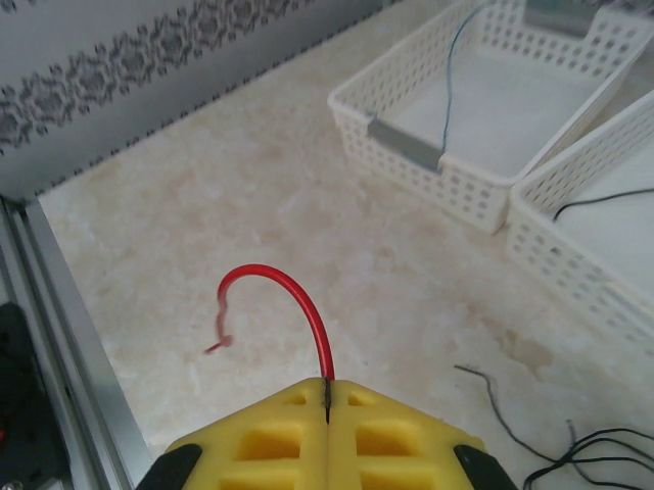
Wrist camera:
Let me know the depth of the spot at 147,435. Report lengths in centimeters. Maybe 31.8 centimeters.
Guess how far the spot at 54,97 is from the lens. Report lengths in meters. 0.512 meters or so.
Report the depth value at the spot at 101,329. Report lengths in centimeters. Estimated at 38.2 centimeters.
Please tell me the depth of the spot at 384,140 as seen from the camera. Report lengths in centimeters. 37.1 centimeters, roughly.
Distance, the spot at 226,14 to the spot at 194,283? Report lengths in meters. Roughly 0.421 meters in a straight line.
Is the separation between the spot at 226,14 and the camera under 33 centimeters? No.
